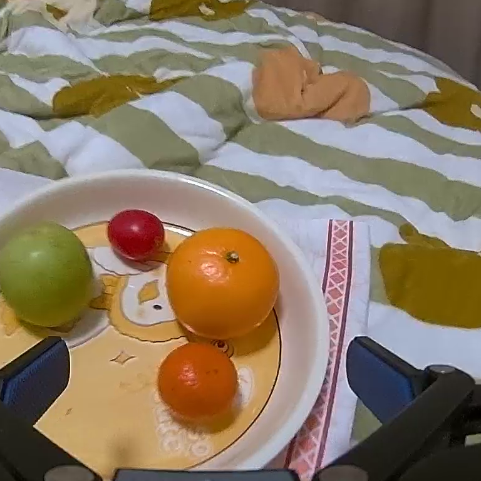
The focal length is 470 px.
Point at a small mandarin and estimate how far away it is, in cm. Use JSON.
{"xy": [196, 380], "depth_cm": 20.0}
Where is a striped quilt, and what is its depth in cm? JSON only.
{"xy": [136, 98], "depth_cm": 68.5}
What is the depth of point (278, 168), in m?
0.667
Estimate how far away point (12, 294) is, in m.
0.221
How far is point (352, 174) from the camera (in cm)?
66.0
